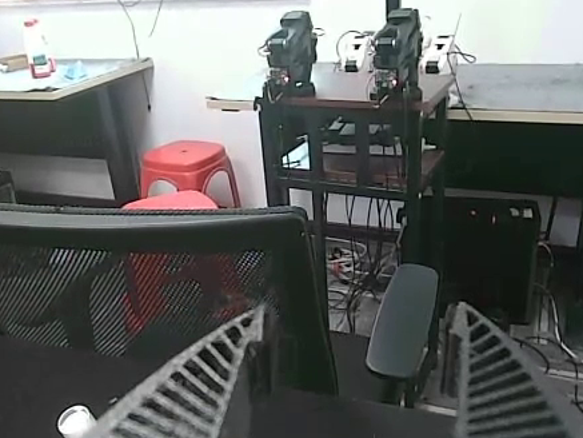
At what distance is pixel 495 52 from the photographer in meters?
1.641

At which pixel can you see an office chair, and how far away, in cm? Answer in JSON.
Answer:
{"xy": [103, 259], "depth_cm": 52.3}

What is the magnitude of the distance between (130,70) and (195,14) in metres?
0.294

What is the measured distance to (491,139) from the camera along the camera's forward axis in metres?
1.601

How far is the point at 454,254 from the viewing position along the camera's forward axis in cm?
167.3

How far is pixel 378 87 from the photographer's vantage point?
1.123m

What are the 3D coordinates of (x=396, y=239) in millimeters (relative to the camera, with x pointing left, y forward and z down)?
(-303, 1719, 60)

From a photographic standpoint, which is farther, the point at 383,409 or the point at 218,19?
the point at 218,19

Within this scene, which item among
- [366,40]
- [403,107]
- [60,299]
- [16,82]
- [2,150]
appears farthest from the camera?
[2,150]

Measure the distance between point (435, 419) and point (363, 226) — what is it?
1369 millimetres

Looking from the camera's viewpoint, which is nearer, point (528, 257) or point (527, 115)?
point (527, 115)

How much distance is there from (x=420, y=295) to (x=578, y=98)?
781mm

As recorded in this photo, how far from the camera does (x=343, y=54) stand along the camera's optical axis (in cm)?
154.1

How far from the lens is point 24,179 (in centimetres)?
255.1

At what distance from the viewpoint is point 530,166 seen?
1603mm

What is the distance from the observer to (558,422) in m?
0.094

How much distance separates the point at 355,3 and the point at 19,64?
1233mm

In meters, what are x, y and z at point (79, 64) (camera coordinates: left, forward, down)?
(0.738, 2.141, -0.538)
